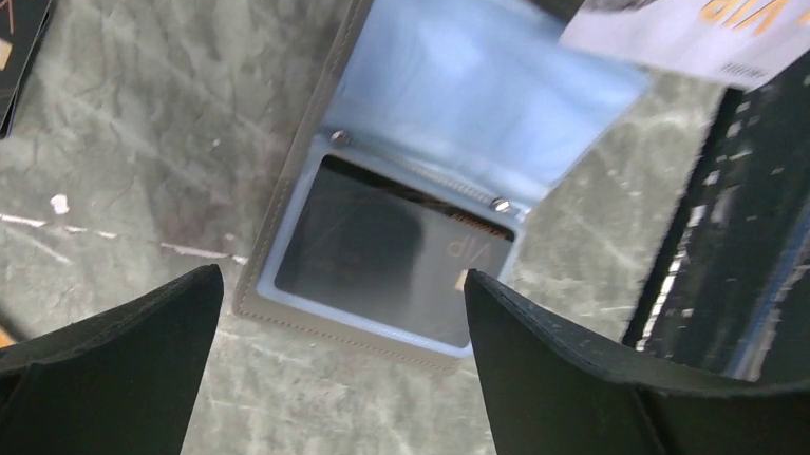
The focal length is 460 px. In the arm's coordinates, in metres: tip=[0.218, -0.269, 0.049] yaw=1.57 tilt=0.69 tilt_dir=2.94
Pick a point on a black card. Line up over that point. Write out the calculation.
Black card: pixel (385, 248)
Going straight down, the gripper lands at: (335, 258)
Gap right in the picture ~ 0.020 m
Gap up in the picture ~ 0.003 m
Picture right, in the arm's axes = (cos(yaw), sin(yaw)) = (cos(1.57), sin(1.57)) = (0.001, 1.000)
Picture up, in the arm's axes = (-sin(yaw), cos(yaw)) = (-1.000, 0.001)
Move = gap right * picture right + gap up * picture up = 0.020 * (0.001, 1.000) + 0.003 * (-1.000, 0.001) = (-0.003, 0.020) m
New position = tip + move = (0.218, -0.269) + (-0.003, 0.020) = (0.215, -0.249) m
Length of the move = sqrt((-0.003)**2 + 0.020**2) = 0.02022 m
Lined up before moving (within 0.02 m)? 0.02022 >= 0.02, so no
